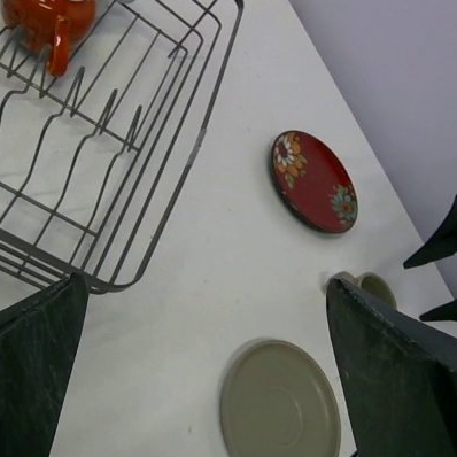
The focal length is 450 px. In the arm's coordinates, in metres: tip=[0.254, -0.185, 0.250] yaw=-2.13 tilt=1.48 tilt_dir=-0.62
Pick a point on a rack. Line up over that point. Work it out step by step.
Rack: at (41, 175)
Spot straight below the gripper: (21, 407)
Offset right in the picture ≈ -0.032 m (as if seen from straight overhead; perspective puts the point's pixel right of the landing spot)
Offset up in the picture ≈ 0.191 m
Picture right, in the arm's axes = (cos(yaw), sin(yaw)) = (cos(-2.13), sin(-2.13)) = (-0.531, -0.848)
Picture up, in the arm's axes = (-sin(yaw), cos(yaw)) = (0.848, -0.531)
Move = offset right × picture right + offset up × picture up = -0.032 × (-0.531, -0.848) + 0.191 × (0.848, -0.531) = (0.179, -0.074) m
Goal = tip + move = (0.254, -0.185) + (0.179, -0.074) = (0.433, -0.259) m
Distance to move = √(0.179² + (-0.074)²) = 0.194 m
Lined up before the move (within 0.02 m)? 0.194 ≥ 0.02, so no
